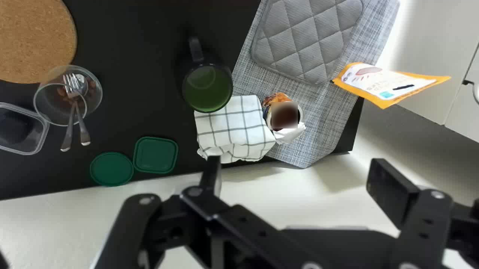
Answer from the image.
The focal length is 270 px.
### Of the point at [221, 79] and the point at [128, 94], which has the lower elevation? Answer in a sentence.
It's the point at [128, 94].

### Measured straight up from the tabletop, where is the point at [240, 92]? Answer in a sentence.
Its height is 0.0 cm.

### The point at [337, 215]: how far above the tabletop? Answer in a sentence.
Its height is 18.7 cm.

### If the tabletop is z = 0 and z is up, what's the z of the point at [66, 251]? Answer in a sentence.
Its height is 15.3 cm.

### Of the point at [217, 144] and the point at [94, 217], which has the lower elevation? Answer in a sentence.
It's the point at [217, 144].

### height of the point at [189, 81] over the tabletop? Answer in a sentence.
It's 10.5 cm up.

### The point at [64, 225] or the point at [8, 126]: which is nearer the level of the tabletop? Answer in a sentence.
It's the point at [8, 126].

